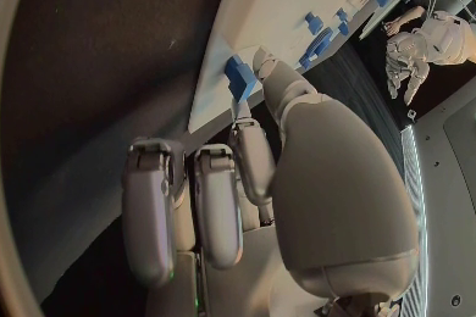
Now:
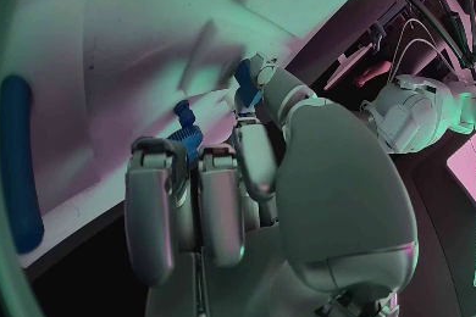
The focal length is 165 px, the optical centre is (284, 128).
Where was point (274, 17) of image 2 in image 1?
out of view
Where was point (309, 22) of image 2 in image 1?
out of view
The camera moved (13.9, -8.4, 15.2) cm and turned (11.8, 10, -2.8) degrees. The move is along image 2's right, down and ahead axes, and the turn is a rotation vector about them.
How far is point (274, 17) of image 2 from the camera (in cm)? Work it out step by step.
Same point in image 1: out of view, so can't triangulate
Depth by eye ~ 11.0 cm
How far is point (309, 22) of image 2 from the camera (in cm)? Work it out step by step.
Same point in image 1: out of view, so can't triangulate
Depth by eye ~ 15.7 cm
